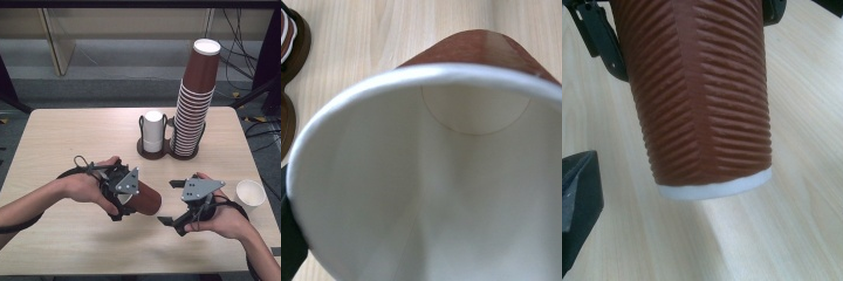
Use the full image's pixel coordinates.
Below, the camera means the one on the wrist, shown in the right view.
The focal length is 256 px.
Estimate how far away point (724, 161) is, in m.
0.104
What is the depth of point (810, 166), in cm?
24.5
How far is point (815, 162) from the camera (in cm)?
24.9
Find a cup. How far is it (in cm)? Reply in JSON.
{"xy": [705, 100], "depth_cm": 9.9}
